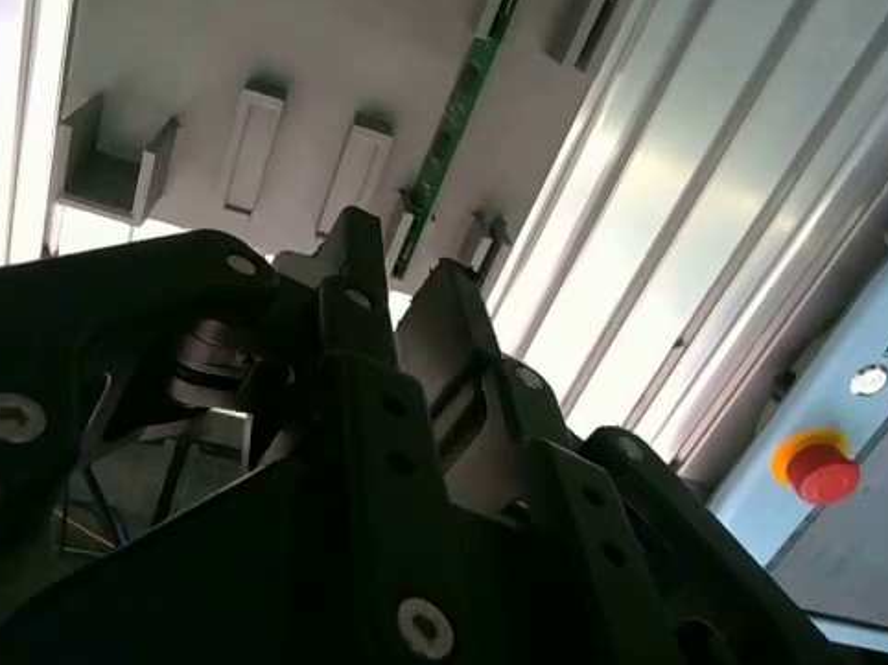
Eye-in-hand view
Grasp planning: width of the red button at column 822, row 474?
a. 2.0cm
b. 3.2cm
b
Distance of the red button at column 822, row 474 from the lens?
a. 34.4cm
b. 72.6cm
a
